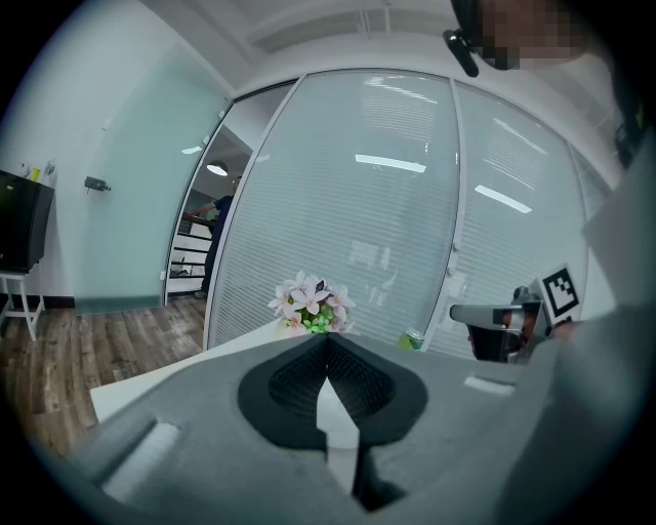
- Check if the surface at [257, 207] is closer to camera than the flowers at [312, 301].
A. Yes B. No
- B
